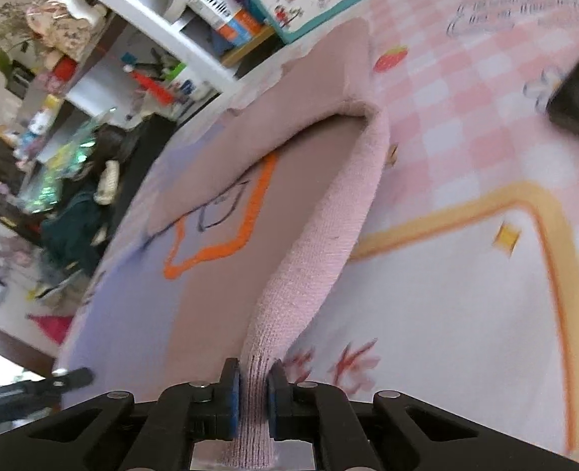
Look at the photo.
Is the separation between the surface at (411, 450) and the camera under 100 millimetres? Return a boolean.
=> True
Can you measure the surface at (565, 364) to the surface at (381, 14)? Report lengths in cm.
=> My estimate is 43.3 centimetres.
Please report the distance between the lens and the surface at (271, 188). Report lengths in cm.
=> It's about 30.2 centimetres away.
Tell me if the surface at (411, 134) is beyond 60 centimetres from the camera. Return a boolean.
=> False
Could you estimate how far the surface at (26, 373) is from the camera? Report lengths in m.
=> Roughly 2.071 metres.
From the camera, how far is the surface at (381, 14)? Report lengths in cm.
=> I'd say 39.7 centimetres.
